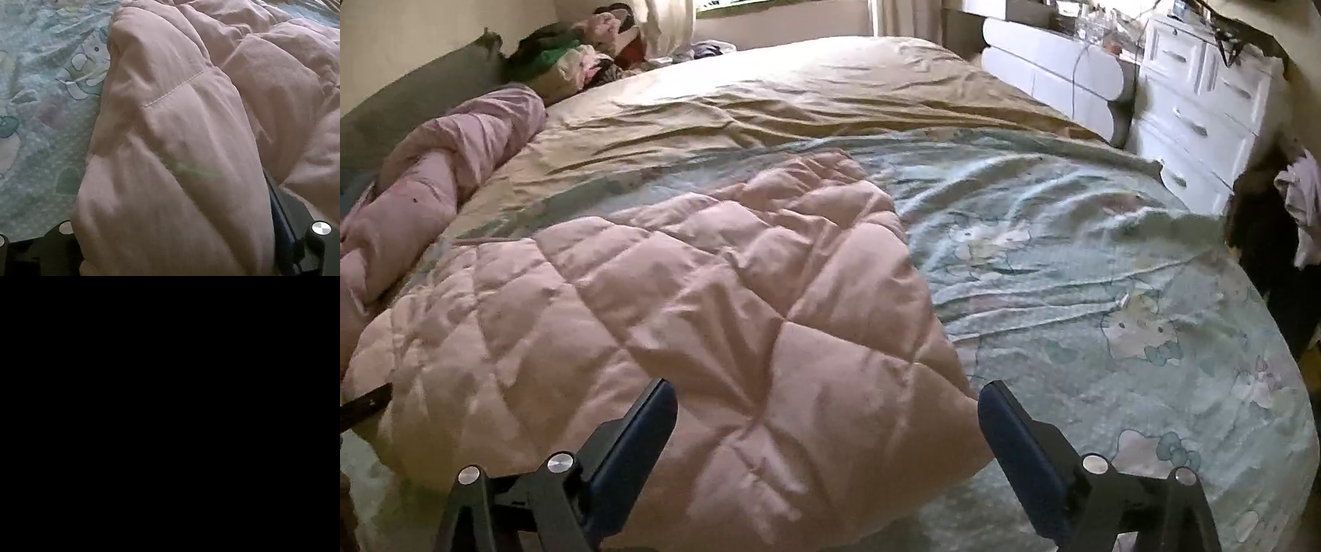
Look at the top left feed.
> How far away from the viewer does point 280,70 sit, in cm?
13.7 cm
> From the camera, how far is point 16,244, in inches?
2.8 in
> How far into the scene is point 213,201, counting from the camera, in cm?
7.9 cm
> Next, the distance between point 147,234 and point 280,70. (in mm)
116 mm
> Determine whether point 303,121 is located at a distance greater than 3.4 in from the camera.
yes
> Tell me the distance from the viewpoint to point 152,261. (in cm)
7.1 cm
